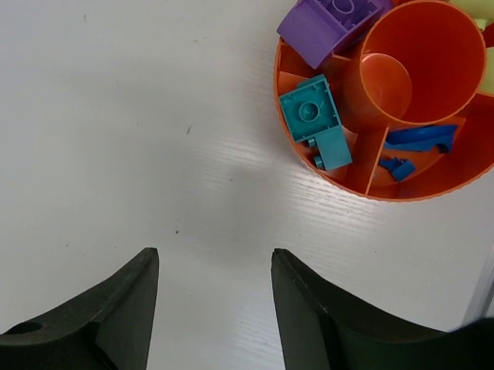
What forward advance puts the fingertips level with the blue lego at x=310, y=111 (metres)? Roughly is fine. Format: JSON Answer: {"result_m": 0.12}
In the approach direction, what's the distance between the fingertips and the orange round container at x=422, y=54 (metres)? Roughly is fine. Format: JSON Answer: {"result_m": 0.14}
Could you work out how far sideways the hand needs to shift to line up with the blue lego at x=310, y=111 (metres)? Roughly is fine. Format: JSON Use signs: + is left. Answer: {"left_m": -0.06}
